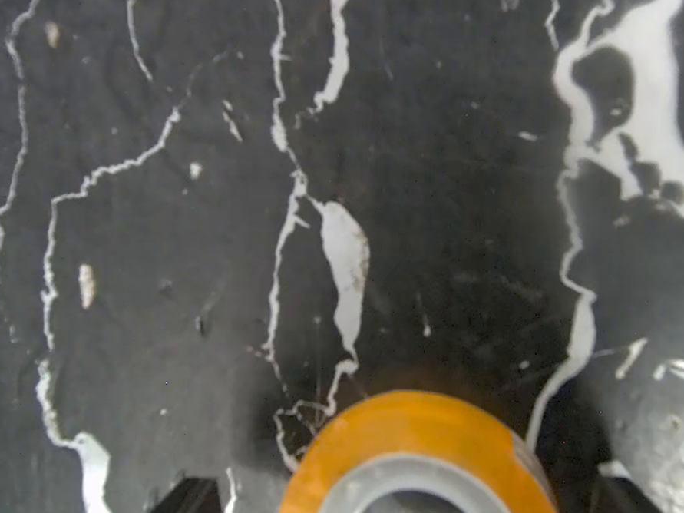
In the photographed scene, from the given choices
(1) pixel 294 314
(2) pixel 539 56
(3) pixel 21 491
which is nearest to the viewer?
(2) pixel 539 56

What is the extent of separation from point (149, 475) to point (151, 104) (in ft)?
0.213

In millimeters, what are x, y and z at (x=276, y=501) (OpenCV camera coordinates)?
(-11, 41, 100)

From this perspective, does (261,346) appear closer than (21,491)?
Yes

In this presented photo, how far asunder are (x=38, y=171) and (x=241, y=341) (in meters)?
0.045

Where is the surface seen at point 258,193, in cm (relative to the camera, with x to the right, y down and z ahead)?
(-1.3, -1.0, 8.7)

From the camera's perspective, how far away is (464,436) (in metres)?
0.077

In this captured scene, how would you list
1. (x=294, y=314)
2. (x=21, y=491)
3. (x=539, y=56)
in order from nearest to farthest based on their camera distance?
(x=539, y=56), (x=294, y=314), (x=21, y=491)

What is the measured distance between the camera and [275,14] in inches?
3.11

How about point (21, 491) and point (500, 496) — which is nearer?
point (500, 496)

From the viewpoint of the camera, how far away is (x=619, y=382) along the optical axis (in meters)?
0.078

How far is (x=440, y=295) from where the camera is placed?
0.271 ft

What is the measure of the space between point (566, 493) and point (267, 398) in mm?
53

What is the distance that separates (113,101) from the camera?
0.295 feet

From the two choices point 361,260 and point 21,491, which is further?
point 21,491

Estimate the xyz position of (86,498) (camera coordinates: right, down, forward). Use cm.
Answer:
(-4.9, 4.4, 11.2)

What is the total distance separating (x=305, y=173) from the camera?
0.274 feet

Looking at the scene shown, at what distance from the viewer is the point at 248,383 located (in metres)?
0.096

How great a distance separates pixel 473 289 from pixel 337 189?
0.026 metres

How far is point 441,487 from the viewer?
78mm

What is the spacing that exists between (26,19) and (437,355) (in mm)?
86

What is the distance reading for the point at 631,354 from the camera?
0.077 meters
